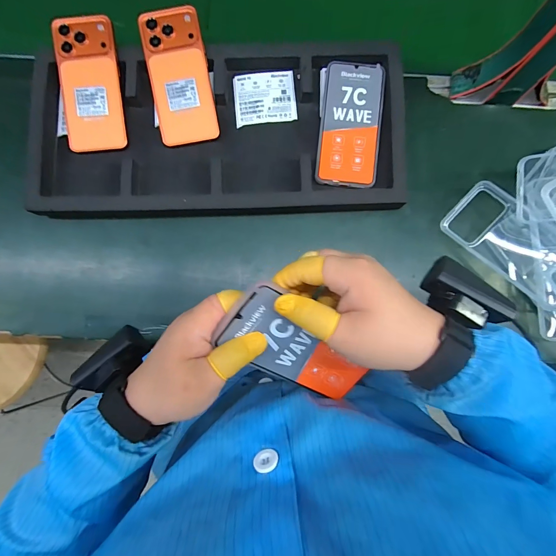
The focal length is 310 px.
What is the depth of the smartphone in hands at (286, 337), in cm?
29.8
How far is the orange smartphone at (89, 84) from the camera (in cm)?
40.2
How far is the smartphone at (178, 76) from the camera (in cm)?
40.5
